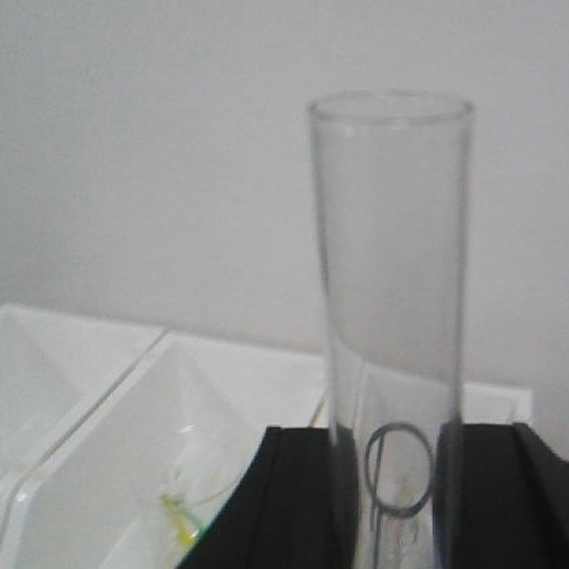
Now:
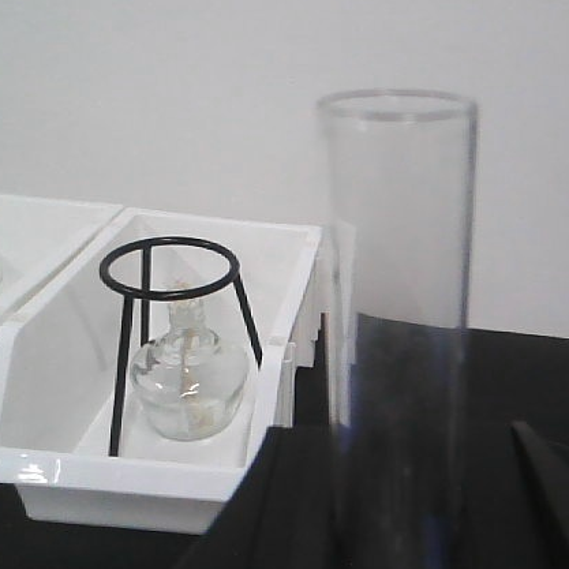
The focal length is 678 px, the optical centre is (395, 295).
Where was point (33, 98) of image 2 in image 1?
[241, 242]
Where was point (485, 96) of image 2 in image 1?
out of view
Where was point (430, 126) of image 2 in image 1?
moved
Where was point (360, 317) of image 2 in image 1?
moved
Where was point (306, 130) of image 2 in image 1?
[496, 277]
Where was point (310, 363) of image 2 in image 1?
hidden
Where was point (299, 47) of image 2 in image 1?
[497, 204]
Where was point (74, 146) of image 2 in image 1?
[274, 283]
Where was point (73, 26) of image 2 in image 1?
[282, 183]
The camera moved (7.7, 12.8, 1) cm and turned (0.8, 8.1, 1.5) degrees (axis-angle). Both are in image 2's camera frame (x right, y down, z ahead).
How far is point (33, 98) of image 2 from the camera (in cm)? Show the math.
Same point in image 1: (241, 242)
Lens distortion: small
Corrected for the turn = (241, 242) rotated by (-0.8, -8.1, -1.5) degrees = (135, 255)
Disparity in y = 255 − 98 = 157 px
Pixels from centre = 255 − 295 = -40 px
Depth = (focal length × move down − pixels from centre × move ahead) ÷ disparity = (678 × 12.8 − (-40) × 1) ÷ 157 = (8678.4 − (-40)) ÷ 157 = 8718.4 ÷ 157 = 55.5 cm
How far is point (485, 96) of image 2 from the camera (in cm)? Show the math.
Same point in image 1: out of view, so can't triangulate
Depth by eye ≈ 54.1 cm
